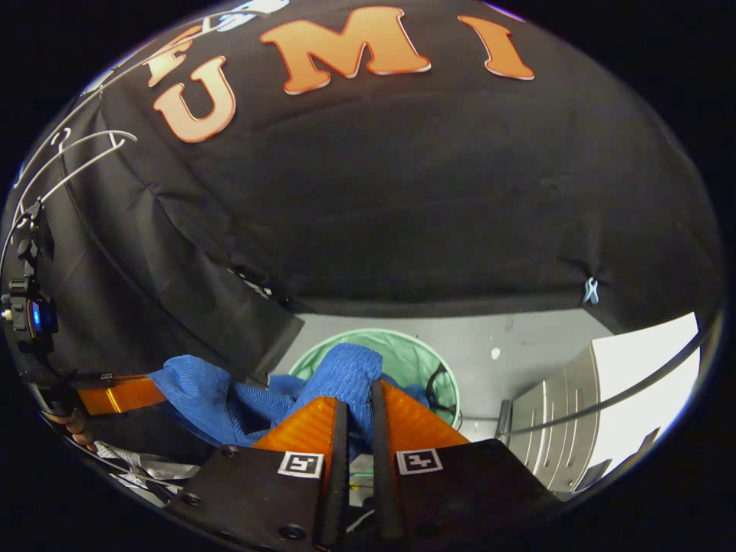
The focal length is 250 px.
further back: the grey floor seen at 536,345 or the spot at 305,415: grey floor seen at 536,345
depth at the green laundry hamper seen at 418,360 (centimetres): 61
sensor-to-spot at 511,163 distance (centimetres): 51
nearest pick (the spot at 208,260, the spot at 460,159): spot at 460,159
